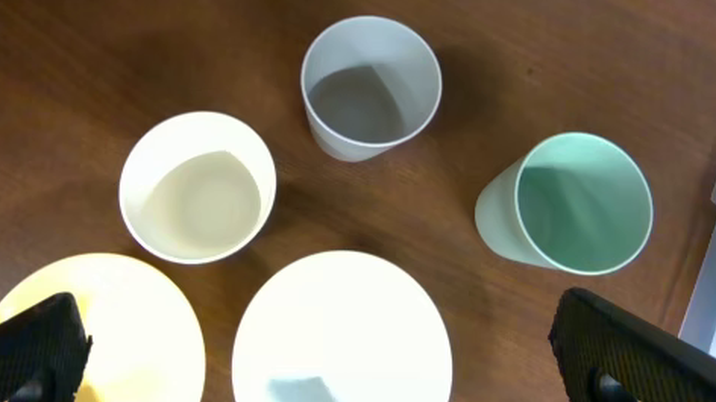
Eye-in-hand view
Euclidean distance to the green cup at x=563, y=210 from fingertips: 28.5 cm
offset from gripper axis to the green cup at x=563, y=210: 16.1 cm right and 11.3 cm down
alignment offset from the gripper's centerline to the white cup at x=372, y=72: 3.2 cm right and 3.0 cm down
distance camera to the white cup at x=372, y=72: 33.1 cm
